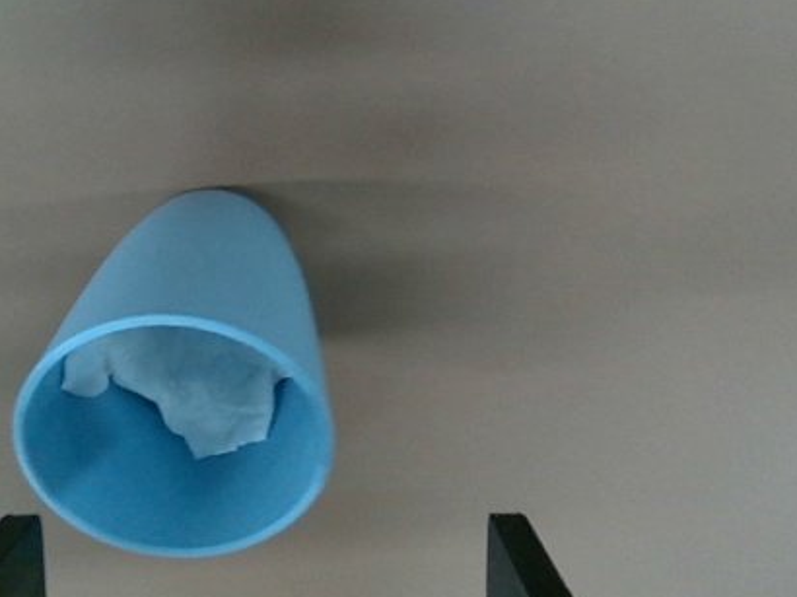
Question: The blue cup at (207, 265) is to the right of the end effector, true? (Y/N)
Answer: N

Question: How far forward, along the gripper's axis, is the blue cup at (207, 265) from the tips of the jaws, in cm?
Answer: Looks like 3.9 centimetres.

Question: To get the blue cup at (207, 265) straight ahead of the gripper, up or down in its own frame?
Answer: It's up.

